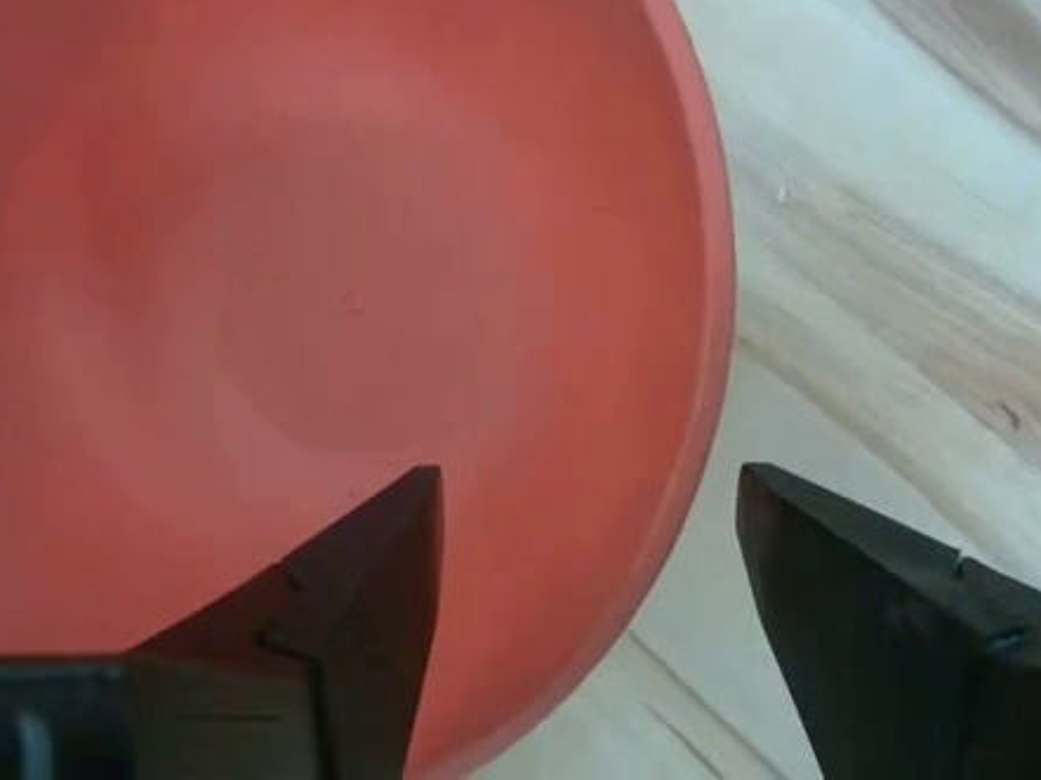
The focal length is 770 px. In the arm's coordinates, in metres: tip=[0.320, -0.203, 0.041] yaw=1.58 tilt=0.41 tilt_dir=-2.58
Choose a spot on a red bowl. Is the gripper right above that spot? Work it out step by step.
Red bowl: pixel (246, 217)
Going straight down, the gripper lands at: (625, 446)
Error right in the image ≈ -0.078 m
Error up in the image ≈ 0.047 m
Image right, in the arm's axes = (cos(yaw), sin(yaw)) = (cos(1.58), sin(1.58)) = (-0.009, 1.000)
Image up, in the arm's axes = (-sin(yaw), cos(yaw)) = (-1.000, -0.009)
Move = error right * image right + error up * image up = -0.078 * (-0.009, 1.000) + 0.047 * (-1.000, -0.009) = (-0.046, -0.078) m
New position = tip + move = (0.320, -0.203) + (-0.046, -0.078) = (0.274, -0.281) m
Length of the move = sqrt((-0.046)^2 + (-0.078)^2) = 0.091 m
Lined up (within 0.02 m)? 0.091 >= 0.02, so no
